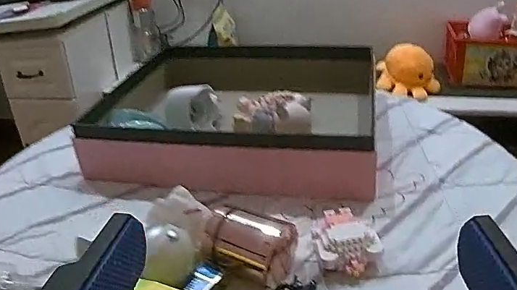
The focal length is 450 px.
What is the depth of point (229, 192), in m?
0.374
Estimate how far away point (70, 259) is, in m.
0.290
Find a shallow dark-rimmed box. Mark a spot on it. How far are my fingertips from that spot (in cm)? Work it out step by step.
Where the fingertips would meet: pixel (302, 224), depth: about 12.9 cm
Shallow dark-rimmed box: pixel (329, 163), depth: about 34.9 cm
Ahead = object depth - fingertip depth = 34.9 - 12.9 = 22.0 cm
Right of the fingertips: about 2.4 cm
Down from the fingertips: about 1.2 cm
Total distance = sqrt(ahead^2 + right^2 + down^2) = sqrt(22.0^2 + 2.4^2 + 1.2^2) = 22.2 cm
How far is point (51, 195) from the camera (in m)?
0.363
